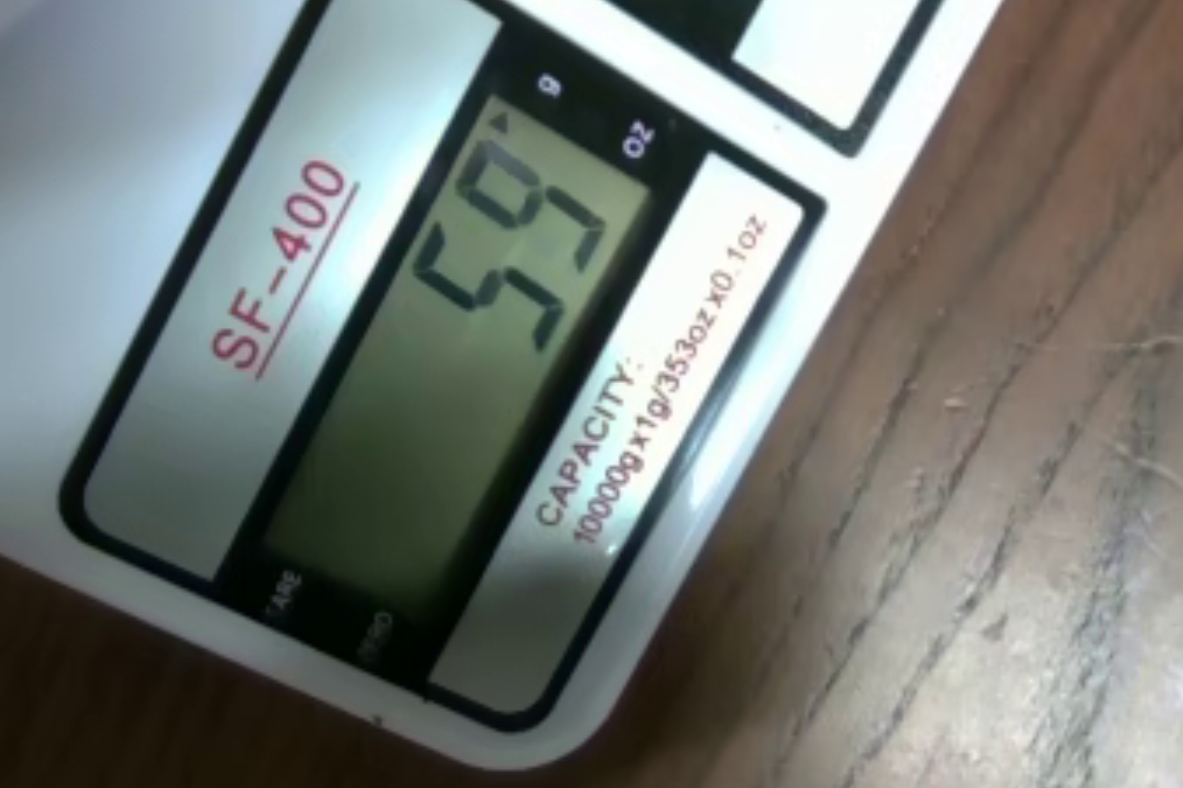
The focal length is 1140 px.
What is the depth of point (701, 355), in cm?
12.7
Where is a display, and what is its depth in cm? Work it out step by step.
Location: (509, 260)
Edges: (355, 588), (573, 145)
Apparent size = sqrt((573 - 355)**2 + (588 - 145)**2) = 494 px
True size ~ 5.3 cm
Depth = focal length * true size / apparent size = 1140 * 5.3 / 494 = 12.2 cm
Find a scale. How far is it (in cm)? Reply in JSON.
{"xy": [299, 302], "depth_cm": 11.8}
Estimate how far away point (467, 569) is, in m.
0.126
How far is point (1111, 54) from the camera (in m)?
0.142
